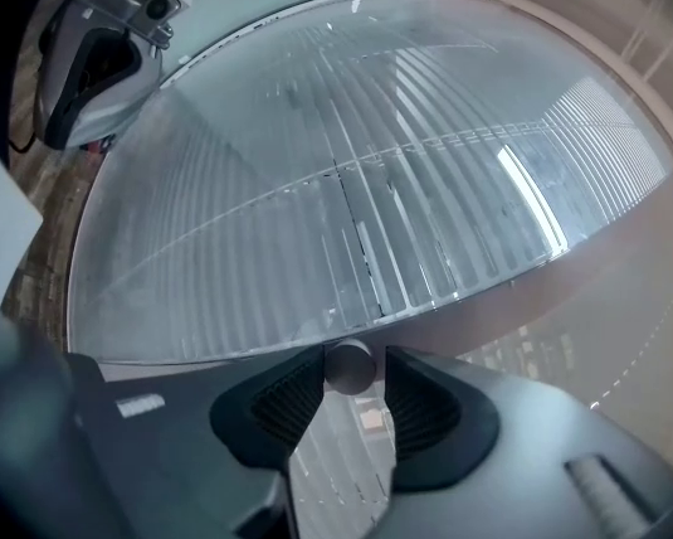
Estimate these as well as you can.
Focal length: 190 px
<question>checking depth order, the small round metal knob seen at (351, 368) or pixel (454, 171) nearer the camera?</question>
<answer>The small round metal knob seen at (351, 368), by the look of it.</answer>
